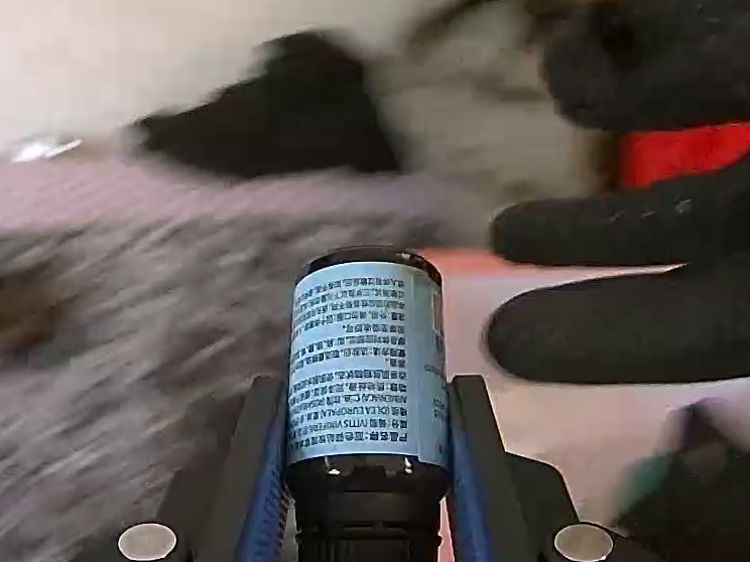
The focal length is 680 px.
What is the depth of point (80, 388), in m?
0.504
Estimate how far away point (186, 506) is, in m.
0.085
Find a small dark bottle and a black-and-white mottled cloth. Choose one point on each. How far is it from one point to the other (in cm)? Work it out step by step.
Small dark bottle: at (367, 402), depth ~ 10.0 cm
Black-and-white mottled cloth: at (31, 443), depth ~ 44.4 cm
Difference in the image plane ~ 29.0 cm
Depth difference = 44.4 - 10.0 = 34.4 cm
Distance = sqrt(difference in the image plane**2 + depth difference**2) = sqrt(29.0**2 + 34.4**2) = 45.0 cm
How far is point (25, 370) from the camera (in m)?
0.508
